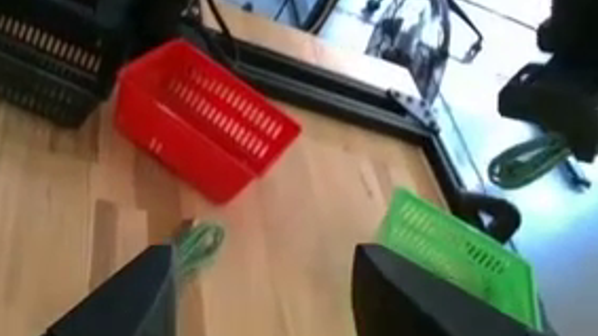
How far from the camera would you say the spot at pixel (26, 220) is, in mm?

483 millimeters

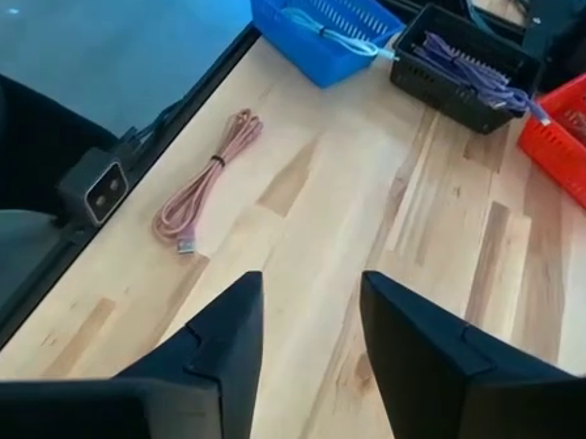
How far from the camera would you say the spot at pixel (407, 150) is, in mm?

465 millimeters

